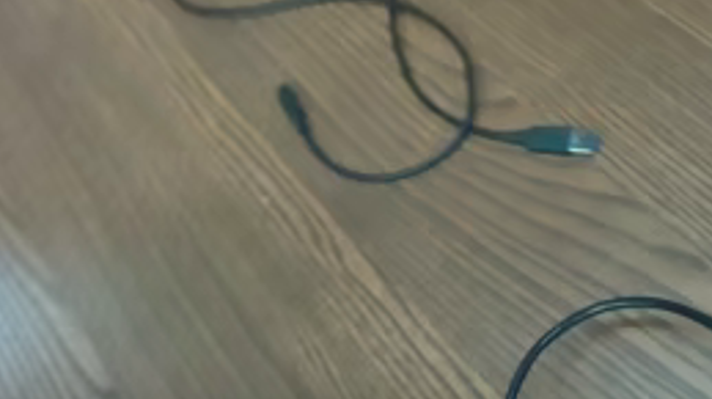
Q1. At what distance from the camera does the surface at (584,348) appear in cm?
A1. 42.8

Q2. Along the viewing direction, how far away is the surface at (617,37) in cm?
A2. 48.9

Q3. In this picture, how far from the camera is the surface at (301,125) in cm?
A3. 56.2

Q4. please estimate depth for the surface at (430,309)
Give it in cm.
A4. 47.3

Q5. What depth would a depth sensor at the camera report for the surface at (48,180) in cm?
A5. 64.0

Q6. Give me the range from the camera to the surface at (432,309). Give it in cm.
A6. 47.2

